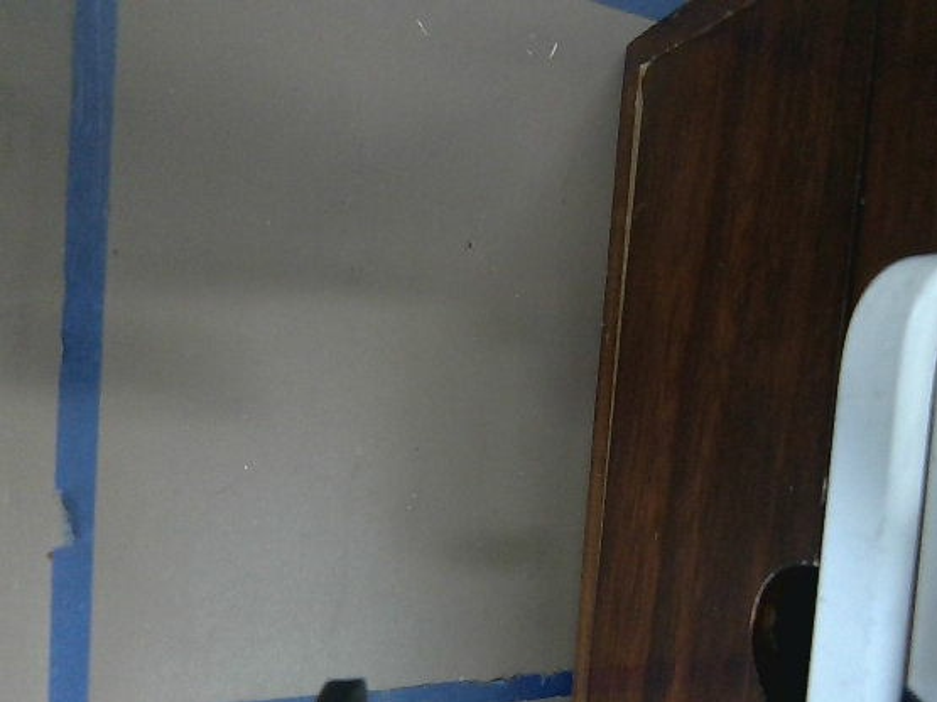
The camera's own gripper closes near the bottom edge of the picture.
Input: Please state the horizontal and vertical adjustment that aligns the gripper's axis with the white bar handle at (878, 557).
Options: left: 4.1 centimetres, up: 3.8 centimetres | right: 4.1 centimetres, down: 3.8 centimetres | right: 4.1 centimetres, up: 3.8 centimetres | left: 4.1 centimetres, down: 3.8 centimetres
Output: right: 4.1 centimetres, up: 3.8 centimetres
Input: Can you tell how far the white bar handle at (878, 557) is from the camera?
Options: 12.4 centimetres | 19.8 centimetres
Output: 12.4 centimetres
